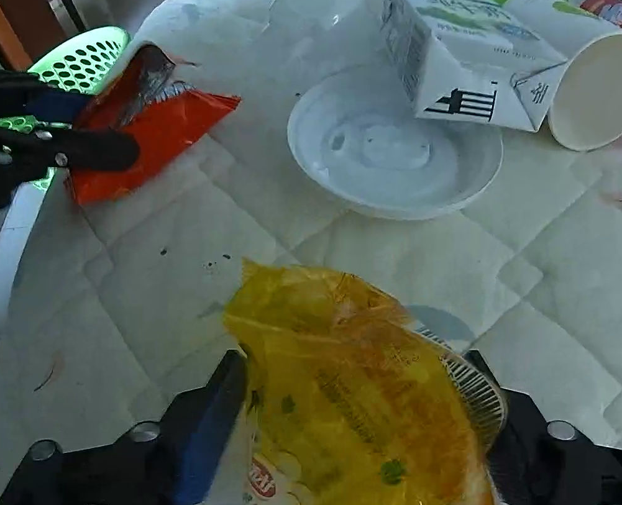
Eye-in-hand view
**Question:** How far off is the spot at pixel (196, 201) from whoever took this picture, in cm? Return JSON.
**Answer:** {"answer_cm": 17.7}

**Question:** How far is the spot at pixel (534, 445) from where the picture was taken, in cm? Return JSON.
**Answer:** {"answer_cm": 6.7}

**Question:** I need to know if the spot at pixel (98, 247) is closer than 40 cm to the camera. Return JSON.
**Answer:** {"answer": true}

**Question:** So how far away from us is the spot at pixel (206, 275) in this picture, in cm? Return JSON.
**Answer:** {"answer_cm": 15.8}

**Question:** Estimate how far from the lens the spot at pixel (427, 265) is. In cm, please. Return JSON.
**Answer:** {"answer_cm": 14.7}

